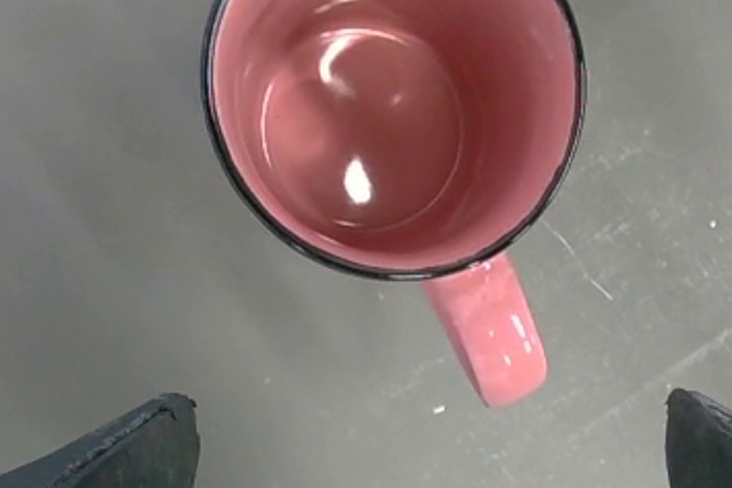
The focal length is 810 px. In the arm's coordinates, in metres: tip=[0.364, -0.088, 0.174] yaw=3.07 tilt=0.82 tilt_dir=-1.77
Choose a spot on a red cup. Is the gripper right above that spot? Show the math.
Red cup: at (395, 79)
Going straight down, the gripper lands at: (375, 334)
Error right in the image ≈ 0.007 m
Error up in the image ≈ 0.092 m
Image right, in the arm's axes = (cos(yaw), sin(yaw)) = (cos(3.07), sin(3.07)) = (-0.997, 0.072)
Image up, in the arm's axes = (-sin(yaw), cos(yaw)) = (-0.072, -0.997)
Move = error right × image right + error up × image up = 0.007 × (-0.997, 0.072) + 0.092 × (-0.072, -0.997) = (-0.014, -0.091) m
Goal = tip + move = (0.364, -0.088) + (-0.014, -0.091) = (0.350, -0.179) m
Distance to move = √((-0.014)² + (-0.091)²) = 0.092 m
Lined up (within 0.02 m)? 0.092 ≥ 0.02, so no
